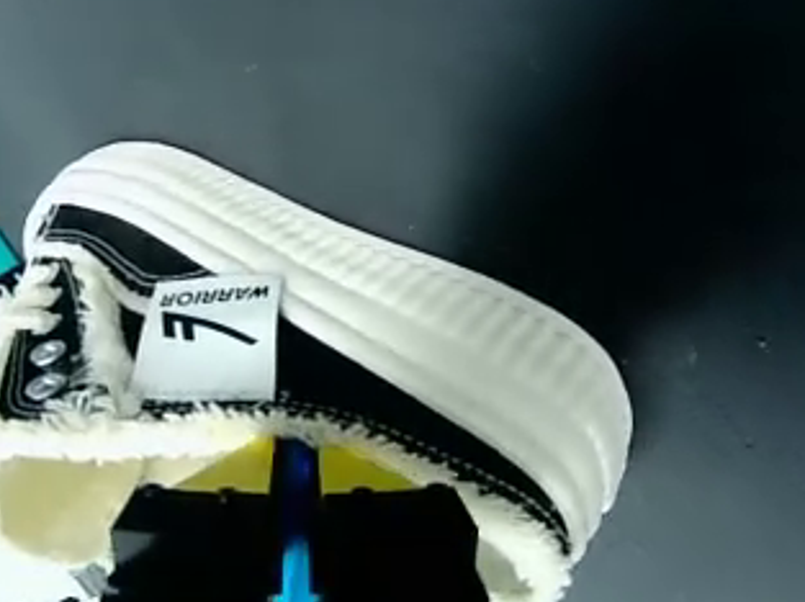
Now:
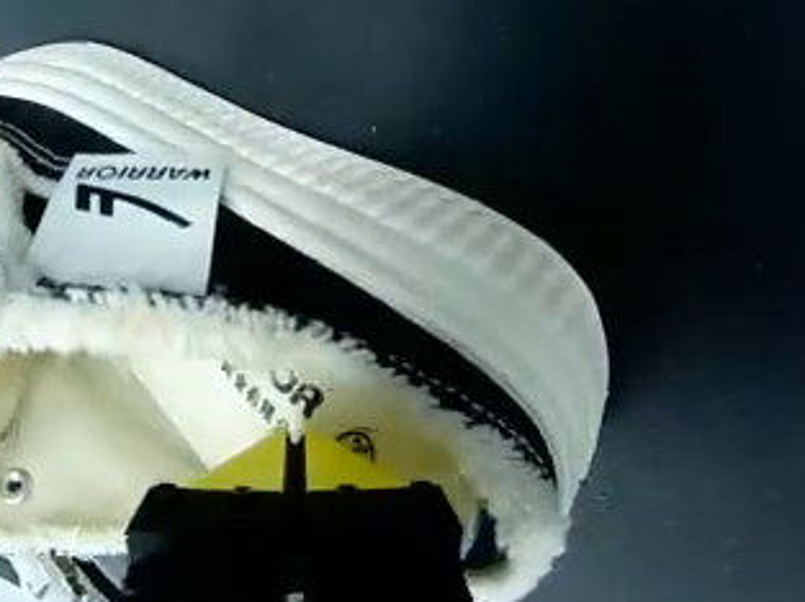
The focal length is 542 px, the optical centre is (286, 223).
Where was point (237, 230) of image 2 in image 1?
[294, 339]
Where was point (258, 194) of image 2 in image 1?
[310, 303]
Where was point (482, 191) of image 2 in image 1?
[508, 272]
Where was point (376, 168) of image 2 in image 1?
[414, 260]
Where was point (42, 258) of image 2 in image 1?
[143, 383]
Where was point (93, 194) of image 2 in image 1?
[176, 321]
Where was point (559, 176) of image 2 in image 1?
[574, 254]
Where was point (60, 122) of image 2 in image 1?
[139, 235]
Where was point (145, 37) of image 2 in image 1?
[198, 134]
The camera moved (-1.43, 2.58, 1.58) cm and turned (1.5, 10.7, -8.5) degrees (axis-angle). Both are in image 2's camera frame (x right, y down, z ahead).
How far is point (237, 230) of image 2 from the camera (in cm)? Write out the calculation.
Match in image 1: (294, 339)
Lens distortion: small
With the camera's turn undone = (294, 339) rotated by (-1.5, -10.7, 8.5) degrees = (173, 348)
Disparity in y = 348 - 230 = 118 px
Pixels from centre = 348 - 223 = 125 px
Depth = (focal length * move down - pixels from centre * move ahead) / disparity = (542 * 2.58 - 125 * 1.58) / 118 = (1398.36 - 197.5) / 118 = 1200.86 / 118 = 10.2 cm
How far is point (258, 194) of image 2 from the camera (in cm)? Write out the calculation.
Match in image 1: (310, 303)
Lens distortion: small
With the camera's turn undone = (310, 303) rotated by (-1.5, -10.7, 8.5) degrees = (195, 314)
Disparity in y = 314 - 194 = 120 px
Pixels from centre = 314 - 223 = 91 px
Depth = (focal length * move down - pixels from centre * move ahead) / disparity = (542 * 2.58 - 91 * 1.58) / 120 = (1398.36 - 143.78) / 120 = 1254.58 / 120 = 10.5 cm
